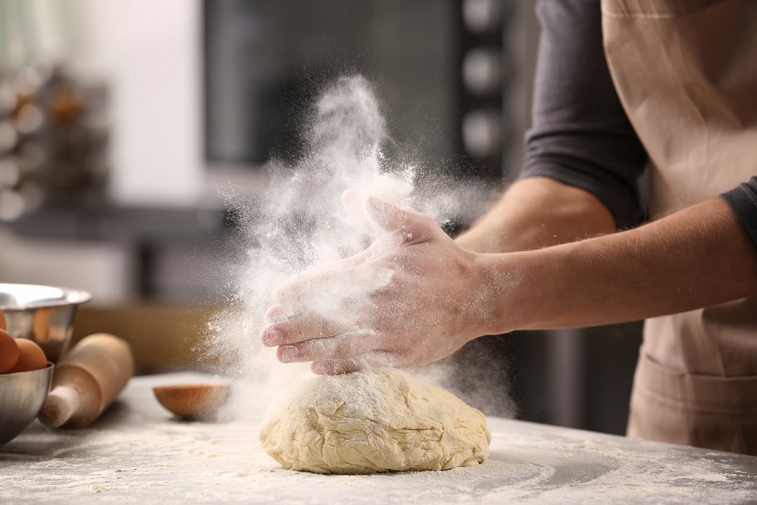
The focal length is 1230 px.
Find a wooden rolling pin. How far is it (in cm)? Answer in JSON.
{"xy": [87, 381], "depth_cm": 129.1}
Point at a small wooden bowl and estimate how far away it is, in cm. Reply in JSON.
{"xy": [193, 399], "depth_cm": 129.2}
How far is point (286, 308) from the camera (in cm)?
110.1
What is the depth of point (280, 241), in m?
1.180
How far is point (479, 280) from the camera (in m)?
1.121
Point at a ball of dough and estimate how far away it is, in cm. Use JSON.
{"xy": [374, 426], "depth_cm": 109.4}
